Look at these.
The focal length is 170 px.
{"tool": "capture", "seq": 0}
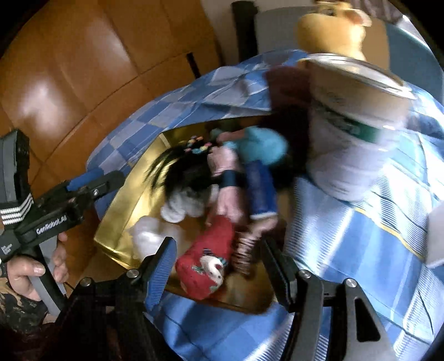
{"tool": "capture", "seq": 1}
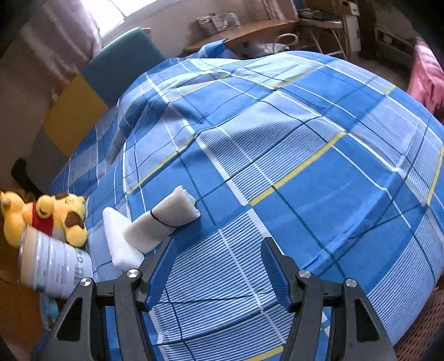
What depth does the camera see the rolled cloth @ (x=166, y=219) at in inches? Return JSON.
{"estimate_in": 7.5}
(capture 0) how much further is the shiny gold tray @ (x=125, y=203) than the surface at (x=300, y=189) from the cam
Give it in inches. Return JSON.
{"estimate_in": 2.7}
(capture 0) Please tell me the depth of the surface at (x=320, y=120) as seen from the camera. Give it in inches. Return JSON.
{"estimate_in": 5.8}
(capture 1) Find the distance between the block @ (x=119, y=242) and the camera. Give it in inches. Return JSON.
{"estimate_in": 7.1}
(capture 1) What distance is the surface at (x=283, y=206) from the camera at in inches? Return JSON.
{"estimate_in": 6.7}
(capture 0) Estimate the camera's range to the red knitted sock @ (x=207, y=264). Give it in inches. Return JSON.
{"estimate_in": 6.1}
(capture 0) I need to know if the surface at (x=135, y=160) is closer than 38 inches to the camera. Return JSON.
{"estimate": true}
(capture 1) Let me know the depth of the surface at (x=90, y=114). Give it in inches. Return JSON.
{"estimate_in": 24.0}
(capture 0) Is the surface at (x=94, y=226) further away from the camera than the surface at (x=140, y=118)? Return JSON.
{"estimate": true}
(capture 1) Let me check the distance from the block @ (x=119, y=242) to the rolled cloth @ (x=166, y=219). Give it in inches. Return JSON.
{"estimate_in": 2.7}
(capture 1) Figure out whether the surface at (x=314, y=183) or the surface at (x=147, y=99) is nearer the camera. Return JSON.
{"estimate": "surface at (x=314, y=183)"}
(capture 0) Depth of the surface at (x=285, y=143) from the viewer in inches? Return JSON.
{"estimate_in": 8.0}
